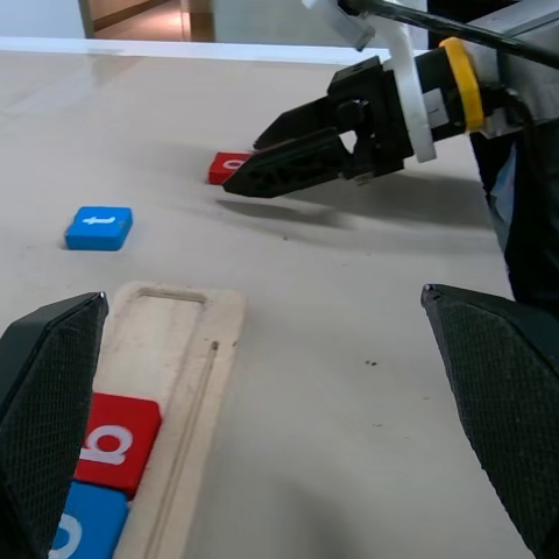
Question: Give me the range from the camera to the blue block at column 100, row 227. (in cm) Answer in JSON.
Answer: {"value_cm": 24.6}

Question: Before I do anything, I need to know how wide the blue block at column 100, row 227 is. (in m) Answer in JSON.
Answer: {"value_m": 0.032}

